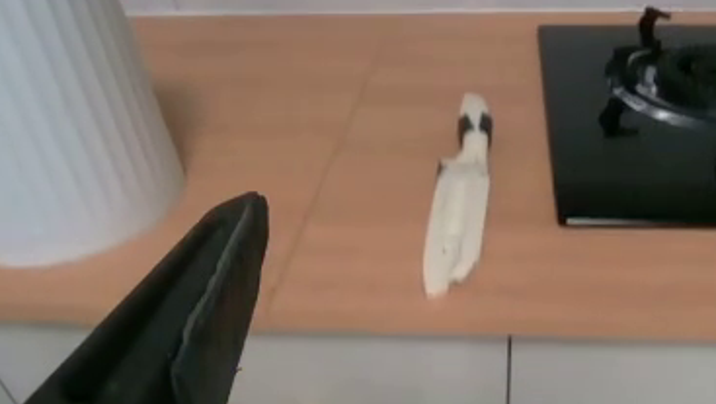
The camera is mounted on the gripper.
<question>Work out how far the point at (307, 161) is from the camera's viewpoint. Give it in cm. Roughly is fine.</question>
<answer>57 centimetres</answer>
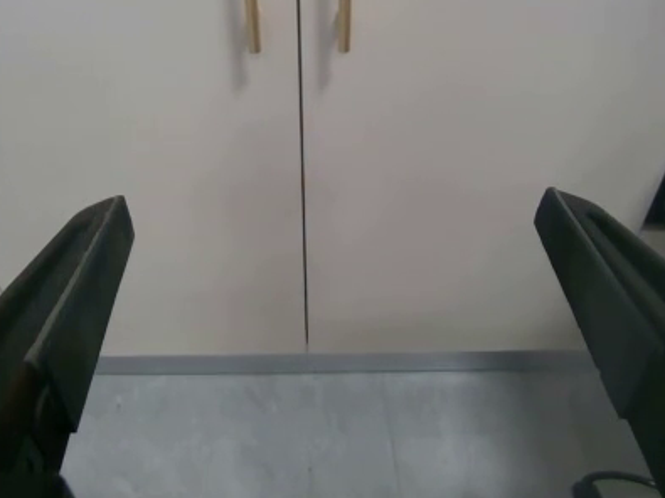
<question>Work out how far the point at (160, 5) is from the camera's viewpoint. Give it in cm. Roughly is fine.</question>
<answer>48 centimetres</answer>
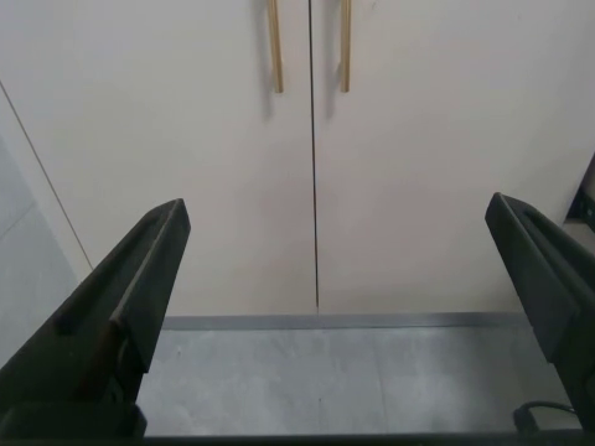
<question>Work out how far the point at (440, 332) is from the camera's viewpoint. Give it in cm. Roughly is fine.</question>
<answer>89 centimetres</answer>
